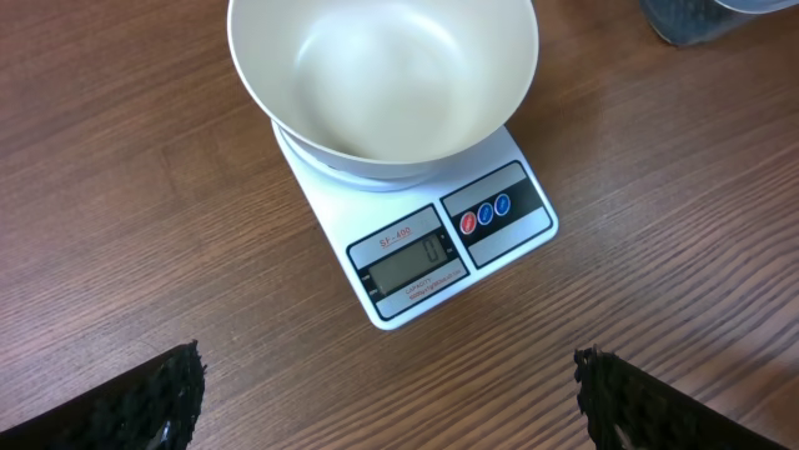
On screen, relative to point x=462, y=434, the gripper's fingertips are higher.
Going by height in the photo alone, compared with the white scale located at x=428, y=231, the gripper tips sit lower.
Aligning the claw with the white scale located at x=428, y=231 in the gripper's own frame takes 0.8 inches right and 2.1 inches down.
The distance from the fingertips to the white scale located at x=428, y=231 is 7.2 inches.
